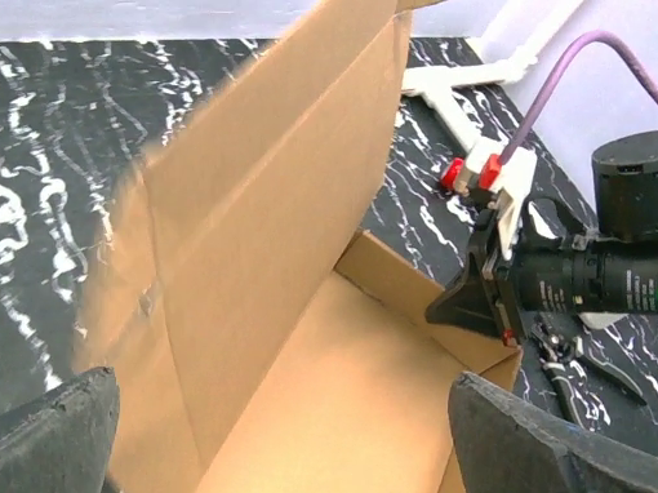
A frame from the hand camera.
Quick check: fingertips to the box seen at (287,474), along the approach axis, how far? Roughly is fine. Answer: Close to 10 centimetres.
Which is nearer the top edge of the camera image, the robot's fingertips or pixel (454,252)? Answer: Pixel (454,252) is closer to the top edge than the robot's fingertips.
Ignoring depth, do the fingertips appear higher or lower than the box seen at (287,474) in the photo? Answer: In the photo, the fingertips appear higher than the box seen at (287,474).
